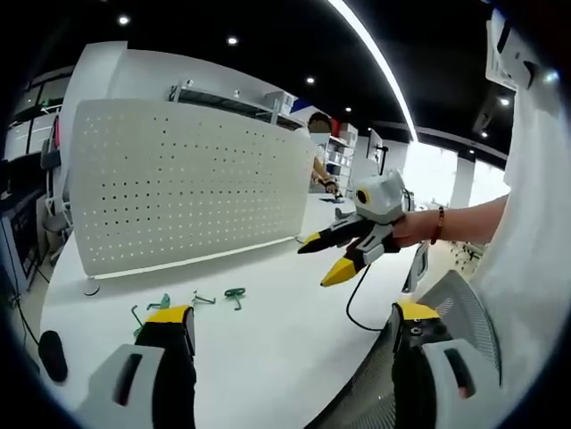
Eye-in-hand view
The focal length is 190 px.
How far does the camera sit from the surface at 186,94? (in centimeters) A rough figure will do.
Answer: 169 centimeters
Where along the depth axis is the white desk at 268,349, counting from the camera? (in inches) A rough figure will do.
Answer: 10 inches
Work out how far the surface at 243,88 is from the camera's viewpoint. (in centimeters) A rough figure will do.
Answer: 258 centimeters
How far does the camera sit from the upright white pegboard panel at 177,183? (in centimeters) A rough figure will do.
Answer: 35 centimeters
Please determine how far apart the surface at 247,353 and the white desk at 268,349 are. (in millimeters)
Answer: 34 millimeters
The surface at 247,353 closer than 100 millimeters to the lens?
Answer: Nope
